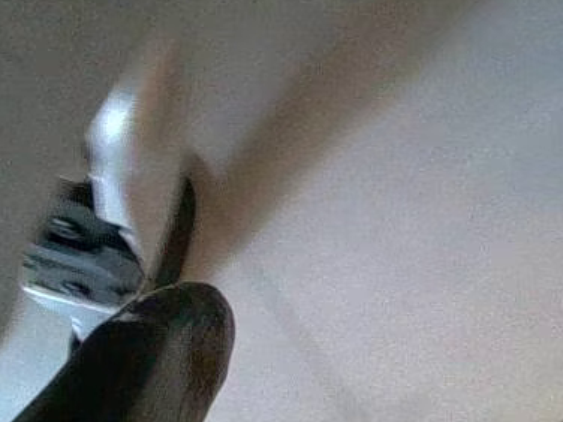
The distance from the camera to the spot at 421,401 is 58.2 cm.
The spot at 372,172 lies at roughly 55.3 cm from the camera.
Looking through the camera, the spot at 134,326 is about 7.8 cm away.
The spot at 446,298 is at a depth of 56.8 cm.
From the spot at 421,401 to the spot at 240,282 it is 21.7 cm.
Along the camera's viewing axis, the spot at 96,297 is 41.0 cm out.
